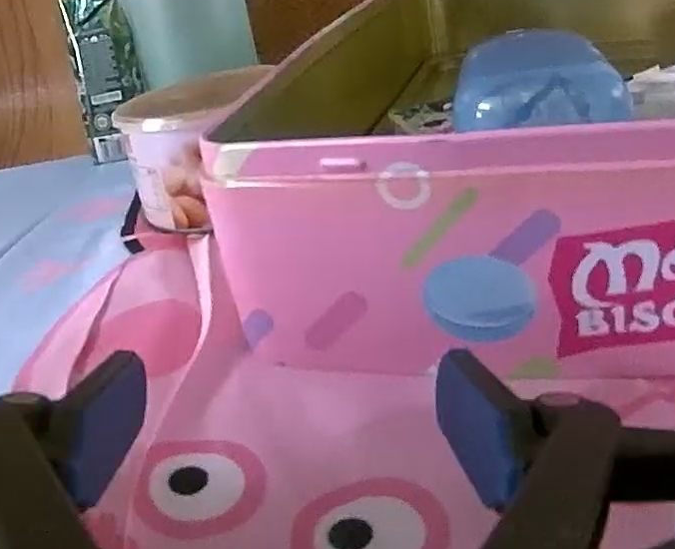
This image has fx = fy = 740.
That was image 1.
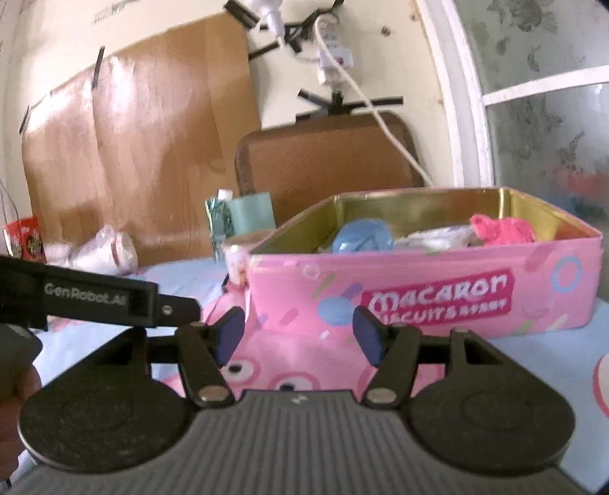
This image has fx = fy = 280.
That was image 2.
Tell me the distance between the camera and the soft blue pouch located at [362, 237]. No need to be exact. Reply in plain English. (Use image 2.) From the look of it, the soft blue pouch located at [362, 237] is 0.25 meters from the camera.
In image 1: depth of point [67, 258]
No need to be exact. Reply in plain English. The scene depth at point [67, 258] is 0.33 meters.
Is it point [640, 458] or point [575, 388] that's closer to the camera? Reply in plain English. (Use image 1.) Of point [575, 388] and point [640, 458], the one nearer the lens is point [640, 458].
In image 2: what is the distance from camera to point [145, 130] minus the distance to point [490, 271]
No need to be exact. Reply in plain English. Subtracting the depth of point [490, 271] from that of point [145, 130] gives 0.39 meters.
